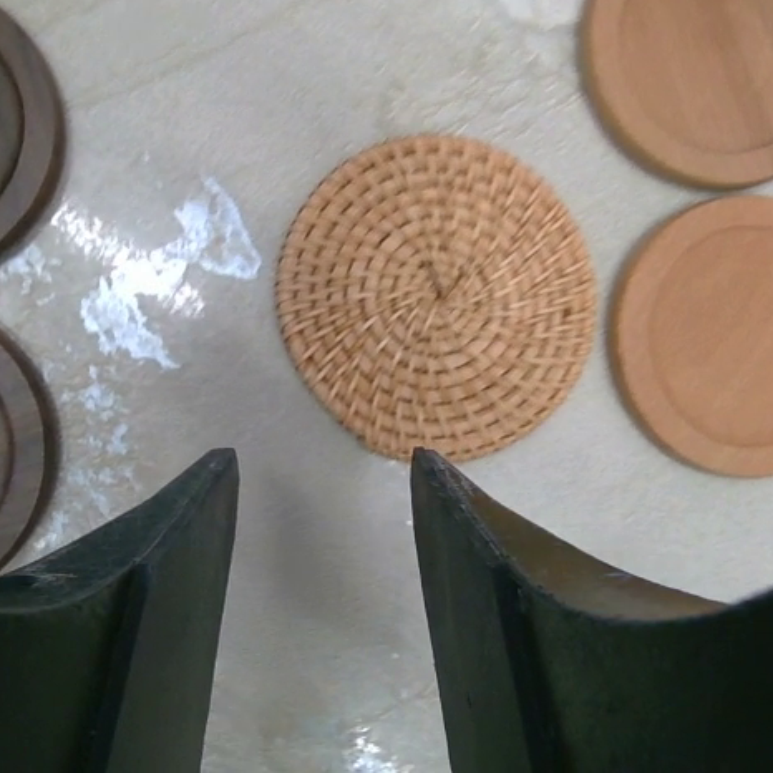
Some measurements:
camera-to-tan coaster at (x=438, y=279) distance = 20 centimetres
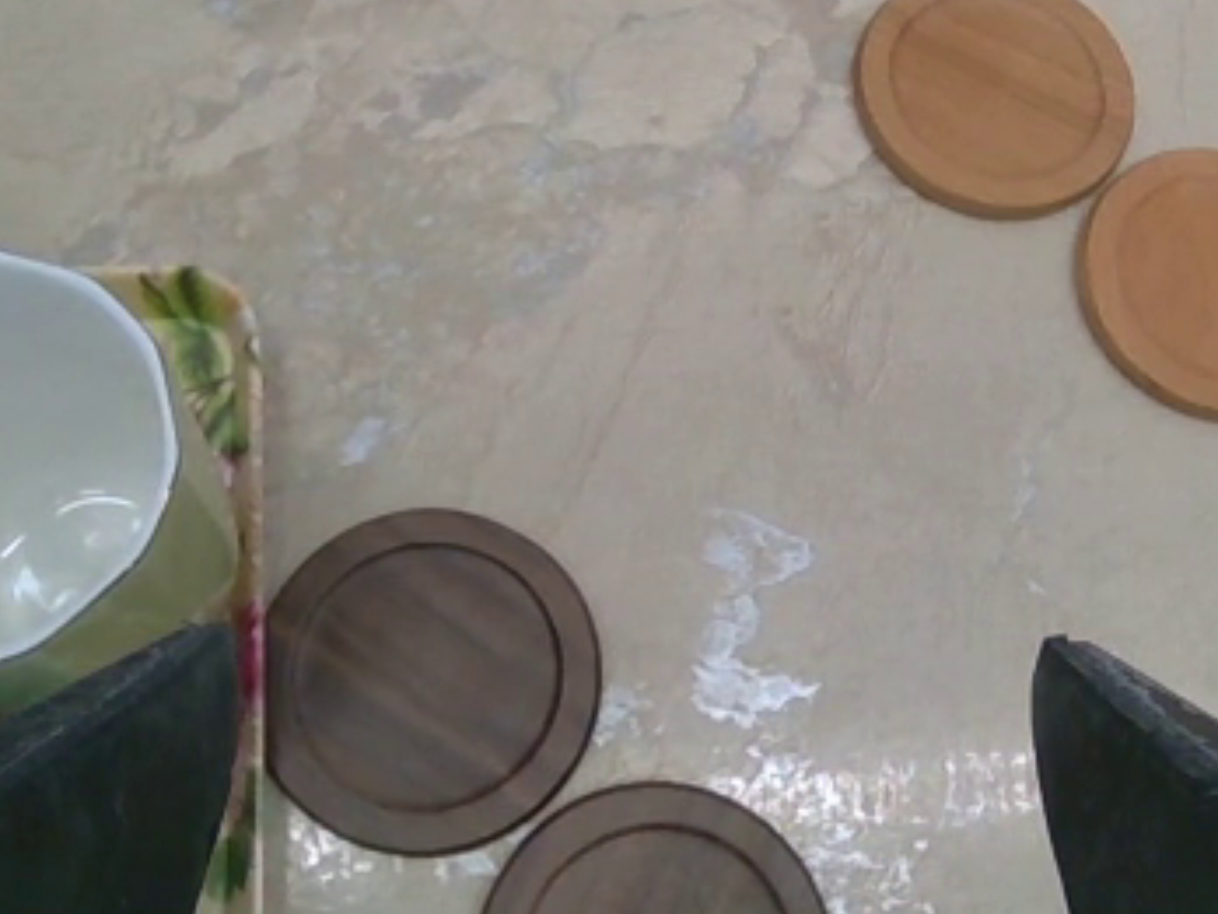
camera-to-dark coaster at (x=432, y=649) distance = 36 centimetres
